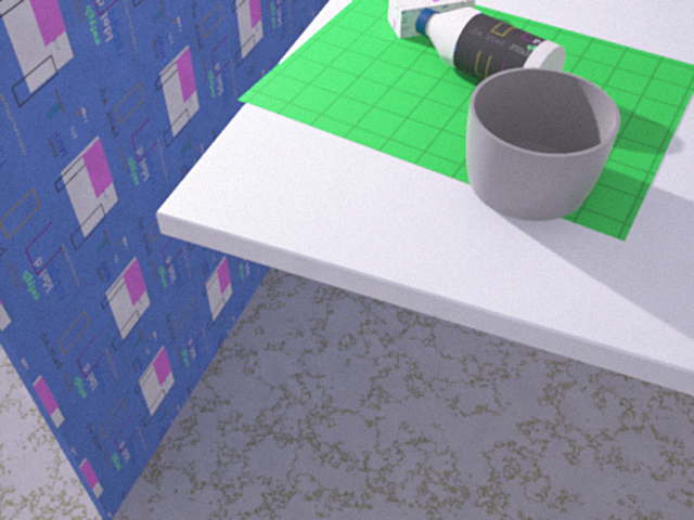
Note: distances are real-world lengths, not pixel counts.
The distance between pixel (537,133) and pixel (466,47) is 12.5 cm.
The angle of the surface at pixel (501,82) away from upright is 1°.
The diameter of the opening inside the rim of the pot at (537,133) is 12.1 cm.
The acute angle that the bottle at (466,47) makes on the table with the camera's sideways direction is 42°.
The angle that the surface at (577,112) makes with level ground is 87°.
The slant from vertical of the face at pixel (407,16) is 0°.
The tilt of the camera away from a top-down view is 42°.
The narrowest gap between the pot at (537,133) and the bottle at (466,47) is 3.8 cm.
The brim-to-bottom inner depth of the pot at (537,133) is 7.8 cm.
